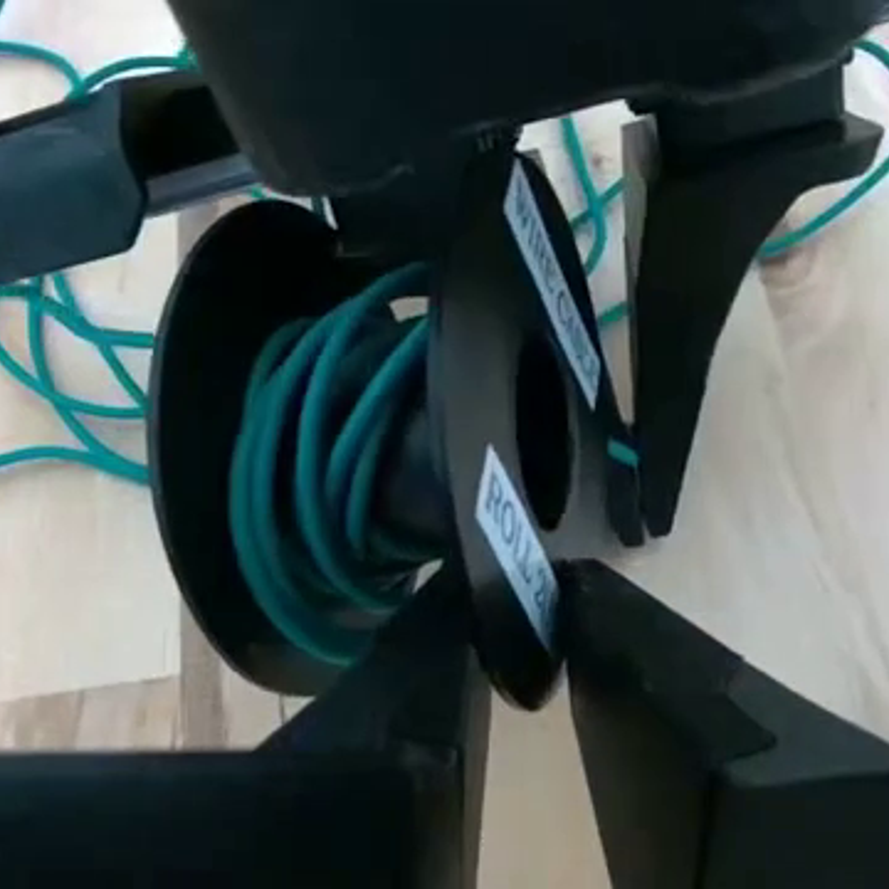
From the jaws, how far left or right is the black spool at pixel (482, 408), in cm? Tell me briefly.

Best guess: 0.7 cm left.

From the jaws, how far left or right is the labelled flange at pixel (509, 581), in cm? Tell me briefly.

Best guess: 0.4 cm left.

